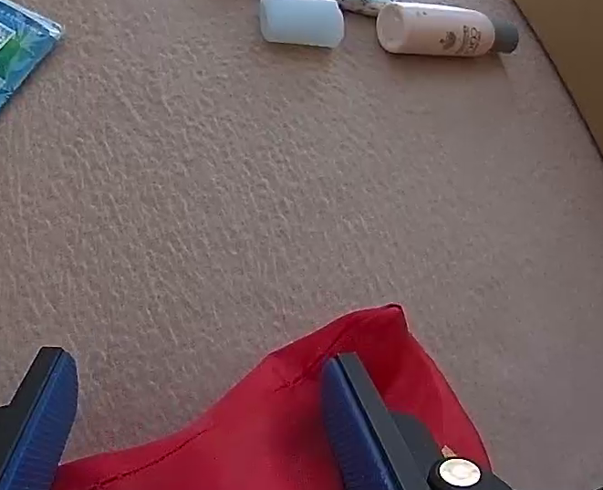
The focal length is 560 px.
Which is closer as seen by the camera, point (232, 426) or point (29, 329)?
point (232, 426)

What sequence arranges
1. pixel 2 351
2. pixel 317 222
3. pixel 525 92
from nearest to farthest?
pixel 2 351 < pixel 317 222 < pixel 525 92

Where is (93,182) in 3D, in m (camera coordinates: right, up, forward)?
(-0.059, 0.018, 0.153)

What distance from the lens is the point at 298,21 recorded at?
19.2cm

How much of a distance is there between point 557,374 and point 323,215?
105 millimetres

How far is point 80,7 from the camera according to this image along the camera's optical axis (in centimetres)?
17.5

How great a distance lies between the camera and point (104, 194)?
0.15 m

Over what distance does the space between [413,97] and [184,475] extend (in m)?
0.17

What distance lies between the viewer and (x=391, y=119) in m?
0.20

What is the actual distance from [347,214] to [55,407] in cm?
11.0

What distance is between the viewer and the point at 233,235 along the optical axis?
0.16 meters

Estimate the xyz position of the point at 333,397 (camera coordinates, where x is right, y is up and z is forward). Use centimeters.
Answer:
(0.7, -3.1, 11.1)

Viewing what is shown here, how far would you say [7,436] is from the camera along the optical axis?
0.08m

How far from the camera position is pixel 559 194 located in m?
0.22

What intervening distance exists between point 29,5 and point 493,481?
0.642ft

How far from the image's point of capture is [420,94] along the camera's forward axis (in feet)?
0.70

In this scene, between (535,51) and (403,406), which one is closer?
(403,406)

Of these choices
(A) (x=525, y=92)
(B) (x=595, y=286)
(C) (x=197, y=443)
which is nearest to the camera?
(C) (x=197, y=443)

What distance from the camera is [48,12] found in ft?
0.56

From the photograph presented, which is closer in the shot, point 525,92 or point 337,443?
point 337,443

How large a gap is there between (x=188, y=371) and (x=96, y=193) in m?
0.06

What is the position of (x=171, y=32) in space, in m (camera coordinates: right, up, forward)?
(-0.044, 0.075, 0.184)

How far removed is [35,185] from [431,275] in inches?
4.98
